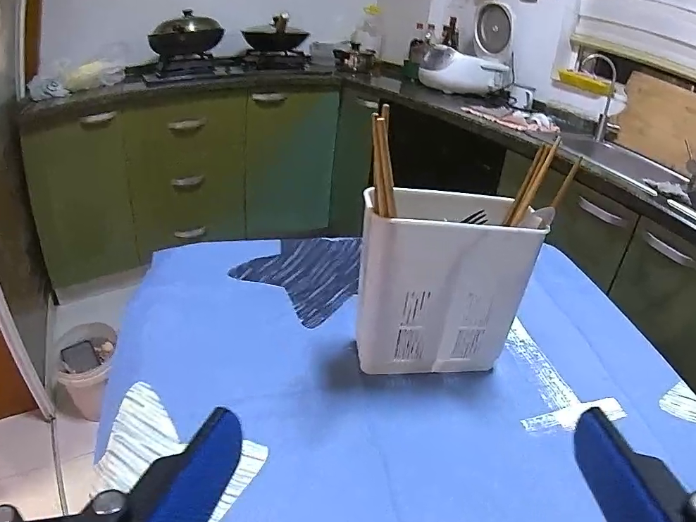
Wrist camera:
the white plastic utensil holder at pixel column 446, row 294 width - 0.14 m
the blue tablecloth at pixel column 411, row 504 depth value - 0.28 m
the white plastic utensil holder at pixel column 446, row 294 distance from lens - 0.34 m
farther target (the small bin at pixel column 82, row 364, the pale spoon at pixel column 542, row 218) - the small bin
